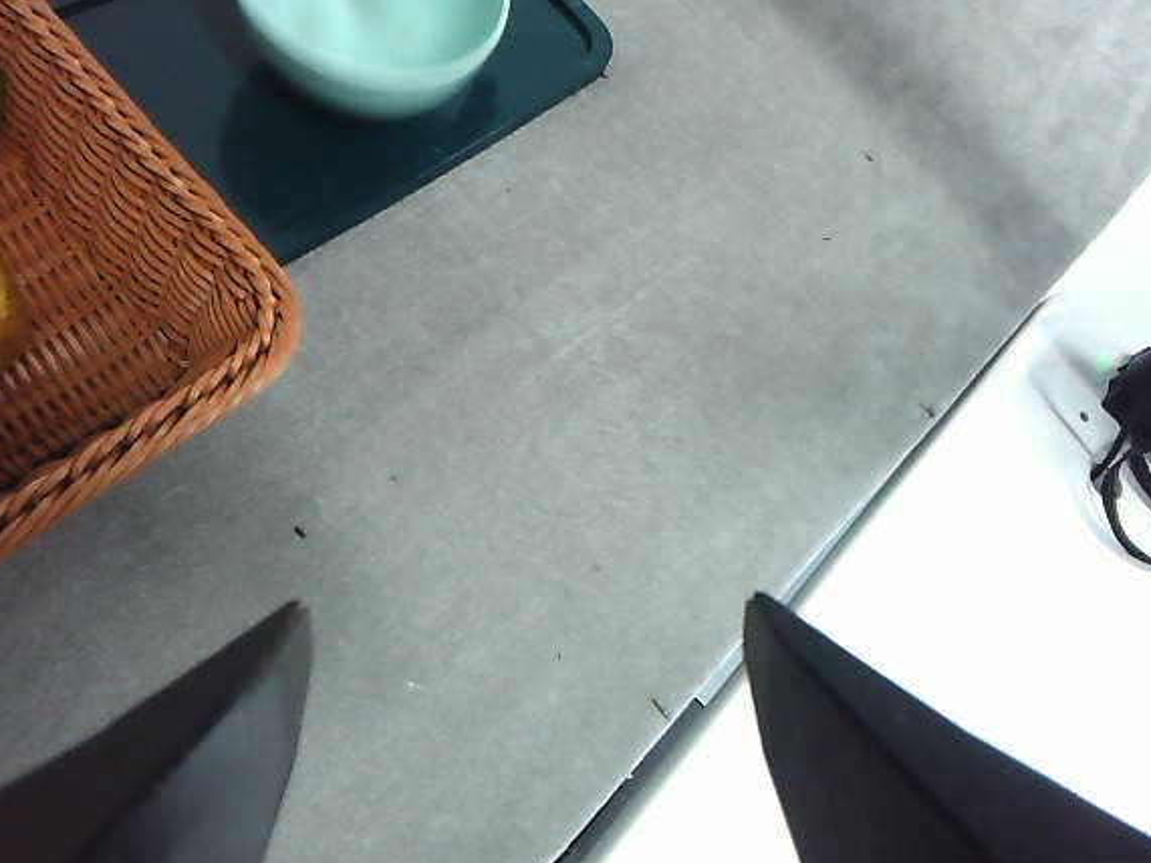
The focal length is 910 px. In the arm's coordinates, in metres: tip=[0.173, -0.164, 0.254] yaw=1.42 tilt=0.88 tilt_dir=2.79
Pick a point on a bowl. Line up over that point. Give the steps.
Bowl: pixel (369, 3)
Spot straight below the gripper: (375, 799)
Offset right in the picture ≈ -0.036 m
Offset up in the picture ≈ 0.356 m
Picture right, in the arm's axes = (cos(yaw), sin(yaw)) = (cos(1.42), sin(1.42)) = (0.150, 0.989)
Picture up, in the arm's axes = (-sin(yaw), cos(yaw)) = (-0.989, 0.150)
Move = offset right * picture right + offset up * picture up = -0.036 * (0.150, 0.989) + 0.356 * (-0.989, 0.150) = (-0.357, 0.018) m
Target = tip + move = (0.173, -0.164) + (-0.357, 0.018) = (-0.184, -0.146) m
Length of the move = sqrt((-0.357)^2 + 0.018^2) = 0.357 m
Lined up to begin with (within 0.02 m)? 0.357 >= 0.02, so no
